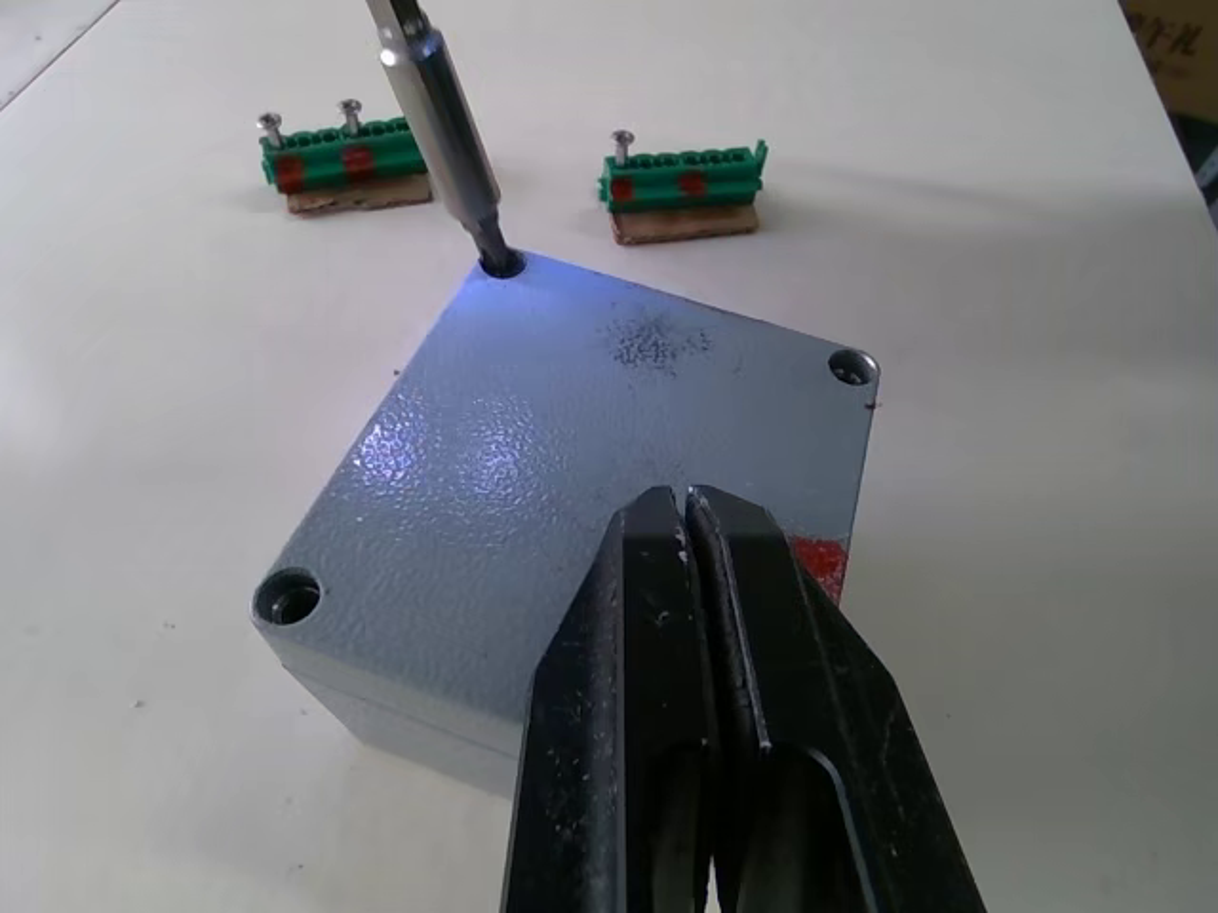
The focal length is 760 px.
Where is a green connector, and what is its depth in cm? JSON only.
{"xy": [716, 175], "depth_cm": 21.6}
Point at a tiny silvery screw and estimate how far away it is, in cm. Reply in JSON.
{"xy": [349, 105], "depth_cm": 20.8}
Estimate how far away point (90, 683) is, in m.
0.143
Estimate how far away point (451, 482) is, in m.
0.107
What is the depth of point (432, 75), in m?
0.090
